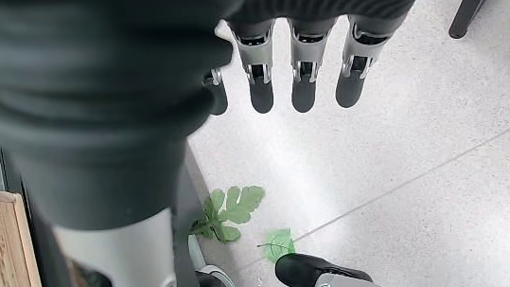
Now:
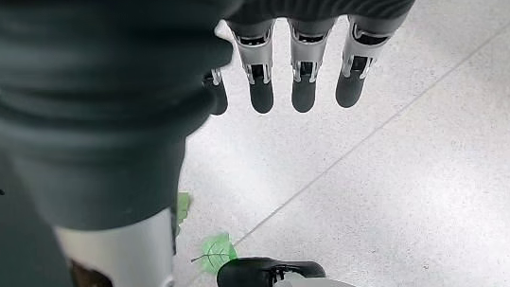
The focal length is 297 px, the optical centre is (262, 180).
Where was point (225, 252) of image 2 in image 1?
[285, 245]
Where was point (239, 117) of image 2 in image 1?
[317, 129]
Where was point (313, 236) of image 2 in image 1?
[368, 249]
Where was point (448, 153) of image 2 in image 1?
out of view
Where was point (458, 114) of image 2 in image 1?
out of view
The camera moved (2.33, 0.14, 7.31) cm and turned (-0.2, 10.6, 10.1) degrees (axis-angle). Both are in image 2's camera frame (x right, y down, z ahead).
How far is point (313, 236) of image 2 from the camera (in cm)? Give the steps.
Same point in image 1: (368, 249)
Lens distortion: small
With the camera's turn undone = (368, 249) rotated by (0.2, -10.6, -10.1) degrees = (319, 231)
Parallax in x = 319 - 313 = 6 px, too small to triangulate
Estimated depth: about 55.3 cm
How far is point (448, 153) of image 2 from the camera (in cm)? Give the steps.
Same point in image 1: out of view, so can't triangulate
Estimated depth: about 54.9 cm
